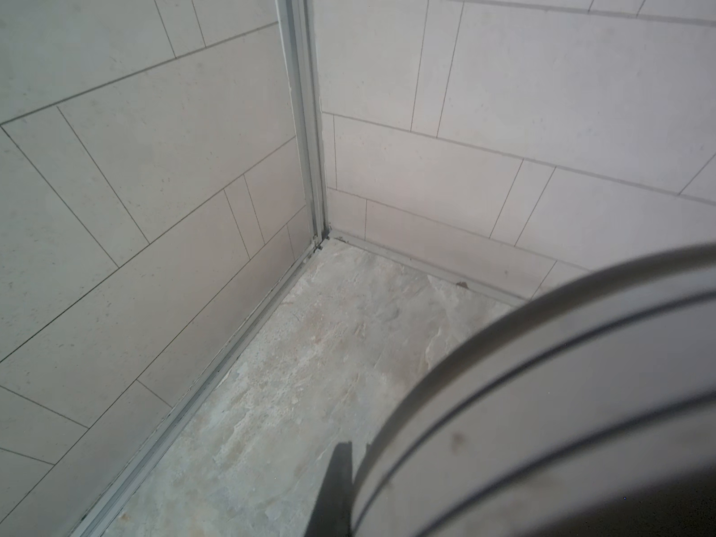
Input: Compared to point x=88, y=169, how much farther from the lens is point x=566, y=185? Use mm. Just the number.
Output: 124
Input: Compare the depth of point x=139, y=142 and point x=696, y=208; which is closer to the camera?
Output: point x=139, y=142
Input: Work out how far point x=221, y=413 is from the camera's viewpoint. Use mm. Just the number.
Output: 365
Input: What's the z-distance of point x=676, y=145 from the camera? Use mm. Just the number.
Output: 313
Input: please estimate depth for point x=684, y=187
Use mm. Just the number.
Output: 331
